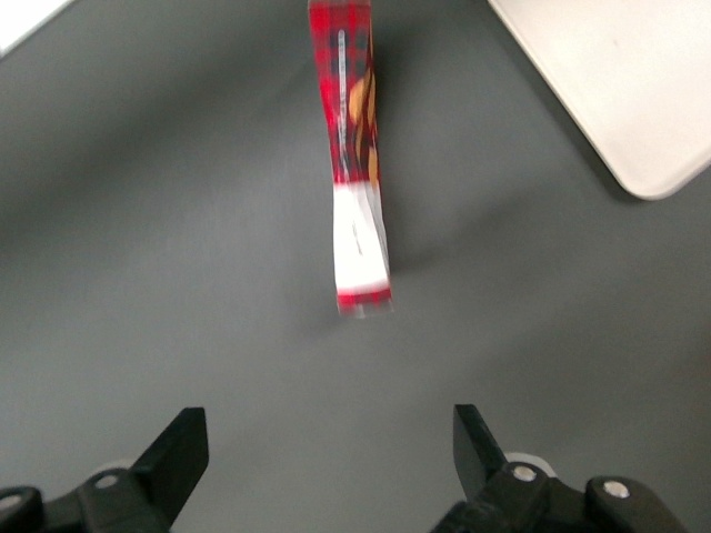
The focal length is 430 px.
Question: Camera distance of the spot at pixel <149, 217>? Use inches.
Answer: 15.7

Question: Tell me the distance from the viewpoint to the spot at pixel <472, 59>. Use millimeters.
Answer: 375

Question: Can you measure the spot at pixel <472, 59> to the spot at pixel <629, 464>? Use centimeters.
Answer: 44.5

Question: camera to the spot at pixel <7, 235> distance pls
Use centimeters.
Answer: 40.1

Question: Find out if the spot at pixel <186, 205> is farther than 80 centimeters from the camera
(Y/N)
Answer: N.

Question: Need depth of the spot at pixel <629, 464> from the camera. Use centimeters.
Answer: 46.0

